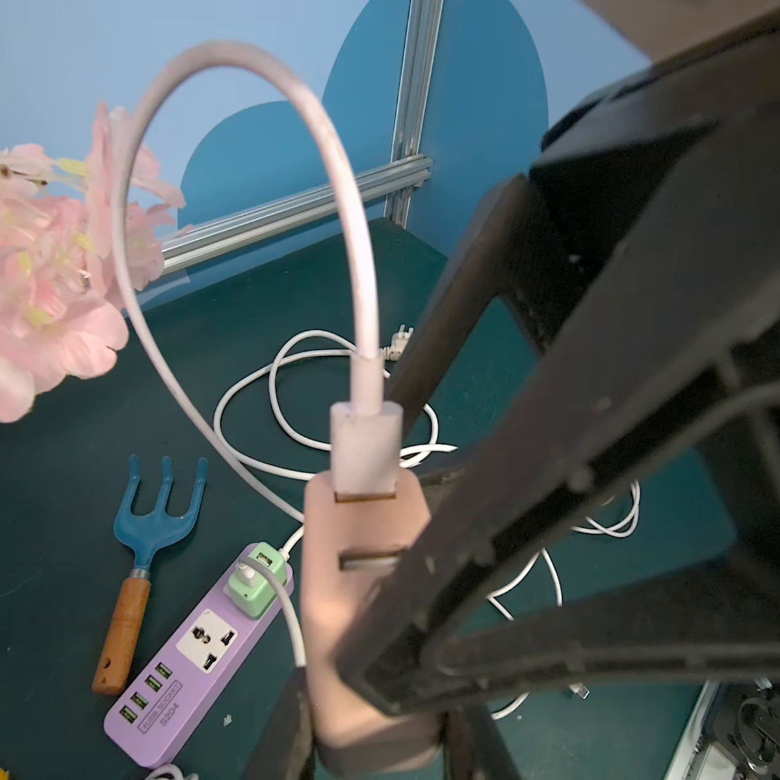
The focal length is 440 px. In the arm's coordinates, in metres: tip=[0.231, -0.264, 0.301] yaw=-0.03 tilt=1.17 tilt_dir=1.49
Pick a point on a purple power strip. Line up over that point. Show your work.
Purple power strip: at (189, 709)
Where the gripper would land: (374, 672)
Offset right in the picture ≈ -0.097 m
Offset up in the picture ≈ 0.030 m, ignoring height (the point only appears below the landing spot because of the viewpoint)
Picture right, in the arm's axes = (cos(yaw), sin(yaw)) = (cos(-0.03), sin(-0.03)) = (1.000, -0.030)
Picture up, in the arm's axes = (-sin(yaw), cos(yaw)) = (0.030, 1.000)
Move = offset right × picture right + offset up × picture up = -0.097 × (1.000, -0.030) + 0.030 × (0.030, 1.000) = (-0.096, 0.033) m
Target = tip + move = (0.231, -0.264) + (-0.096, 0.033) = (0.135, -0.231) m
Distance to move = √((-0.096)² + 0.033²) = 0.102 m
Lined up before moving (within 0.02 m)? 0.102 ≥ 0.02, so no
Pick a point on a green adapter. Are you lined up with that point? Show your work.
Green adapter: at (257, 581)
Where the gripper would land: (374, 672)
Offset right in the picture ≈ -0.061 m
Offset up in the picture ≈ 0.103 m
Picture right, in the arm's axes = (cos(yaw), sin(yaw)) = (cos(-0.03), sin(-0.03)) = (1.000, -0.030)
Picture up, in the arm's axes = (-sin(yaw), cos(yaw)) = (0.030, 1.000)
Move = offset right × picture right + offset up × picture up = -0.061 × (1.000, -0.030) + 0.103 × (0.030, 1.000) = (-0.058, 0.105) m
Target = tip + move = (0.231, -0.264) + (-0.058, 0.105) = (0.173, -0.159) m
Distance to move = √((-0.058)² + 0.105²) = 0.120 m
Lined up (within 0.02 m)? 0.120 ≥ 0.02, so no
